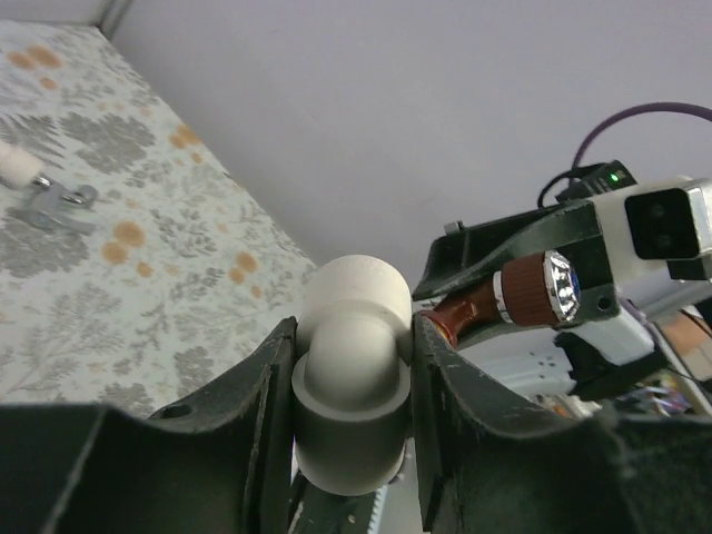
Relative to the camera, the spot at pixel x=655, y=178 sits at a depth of 0.686m.
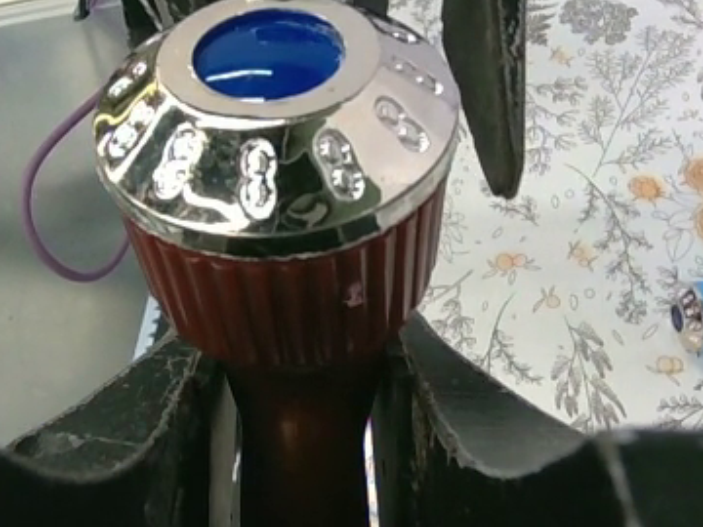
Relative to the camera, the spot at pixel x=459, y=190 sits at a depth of 0.549m.
